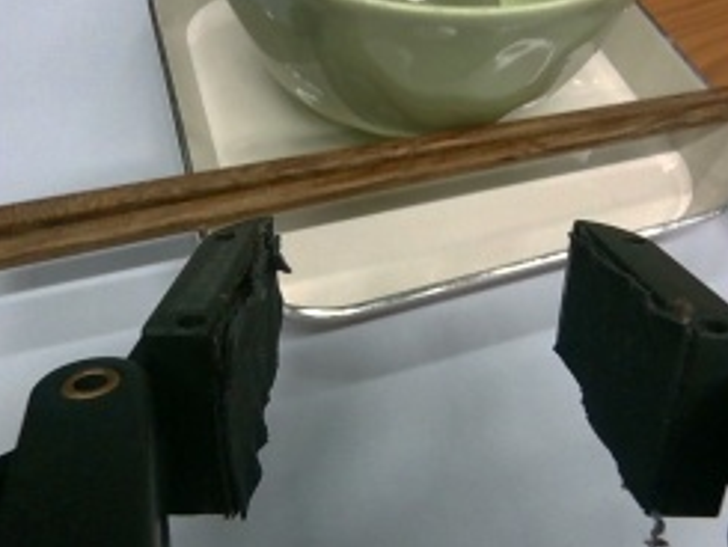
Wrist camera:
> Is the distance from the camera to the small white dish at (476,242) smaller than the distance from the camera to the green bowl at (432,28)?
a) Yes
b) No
b
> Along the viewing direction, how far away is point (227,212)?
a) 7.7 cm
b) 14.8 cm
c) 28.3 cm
b
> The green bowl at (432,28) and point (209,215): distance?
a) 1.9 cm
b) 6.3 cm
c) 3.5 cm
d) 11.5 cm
b
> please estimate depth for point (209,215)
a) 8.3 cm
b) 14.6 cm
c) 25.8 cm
b
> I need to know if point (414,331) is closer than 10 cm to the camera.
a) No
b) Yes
a
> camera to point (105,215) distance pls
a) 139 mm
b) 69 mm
a
